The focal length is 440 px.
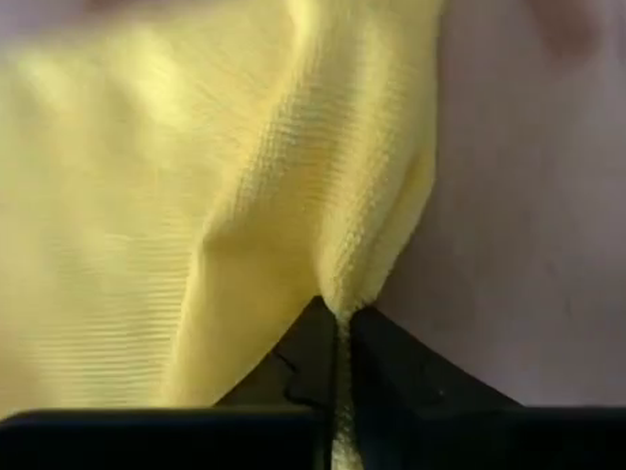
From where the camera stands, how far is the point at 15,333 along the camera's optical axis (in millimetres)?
137

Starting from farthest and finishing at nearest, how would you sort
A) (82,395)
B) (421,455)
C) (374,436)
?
(82,395), (374,436), (421,455)

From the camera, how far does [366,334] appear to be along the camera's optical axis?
8.3 centimetres

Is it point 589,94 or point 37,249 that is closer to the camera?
point 589,94

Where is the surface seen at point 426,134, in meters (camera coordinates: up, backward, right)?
(0.026, -0.113, 0.029)

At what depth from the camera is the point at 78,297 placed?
133 mm

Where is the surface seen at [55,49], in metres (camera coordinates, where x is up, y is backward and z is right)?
(0.060, -0.140, -0.083)

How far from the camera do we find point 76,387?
5.20 inches

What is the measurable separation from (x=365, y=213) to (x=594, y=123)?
2.28 inches

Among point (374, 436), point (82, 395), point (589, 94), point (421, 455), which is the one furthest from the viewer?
point (82, 395)

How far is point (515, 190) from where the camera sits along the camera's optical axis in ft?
0.361

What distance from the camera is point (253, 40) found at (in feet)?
0.405

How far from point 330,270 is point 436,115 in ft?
0.159

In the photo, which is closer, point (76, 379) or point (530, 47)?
point (530, 47)

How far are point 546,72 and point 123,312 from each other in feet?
0.430

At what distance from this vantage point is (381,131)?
0.358 feet

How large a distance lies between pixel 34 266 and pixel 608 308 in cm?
16.2

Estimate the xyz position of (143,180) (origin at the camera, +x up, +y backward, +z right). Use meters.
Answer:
(0.016, -0.130, -0.050)

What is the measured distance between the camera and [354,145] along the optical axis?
0.111 m

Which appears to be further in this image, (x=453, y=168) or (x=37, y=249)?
(x=37, y=249)

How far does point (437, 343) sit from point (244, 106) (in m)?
0.083

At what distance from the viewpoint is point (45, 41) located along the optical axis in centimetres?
14.2

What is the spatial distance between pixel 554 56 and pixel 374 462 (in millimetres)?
100
